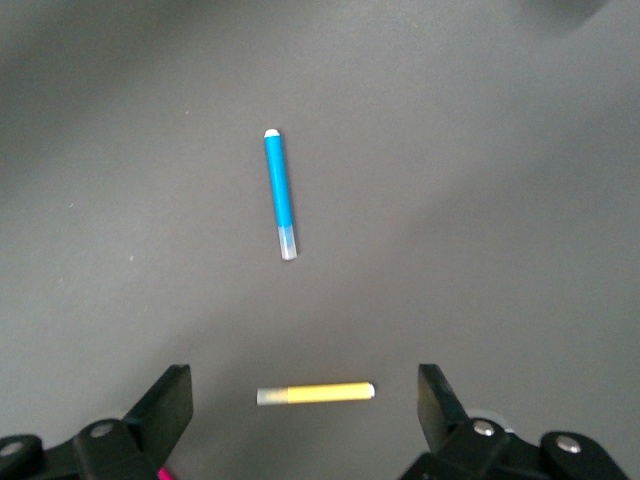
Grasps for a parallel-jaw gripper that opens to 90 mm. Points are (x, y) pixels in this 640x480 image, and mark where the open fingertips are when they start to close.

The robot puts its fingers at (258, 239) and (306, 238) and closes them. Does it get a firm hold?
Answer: No

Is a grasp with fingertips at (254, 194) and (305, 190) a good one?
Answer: Yes

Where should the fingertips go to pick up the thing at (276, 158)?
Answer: [[261, 193], [298, 188]]

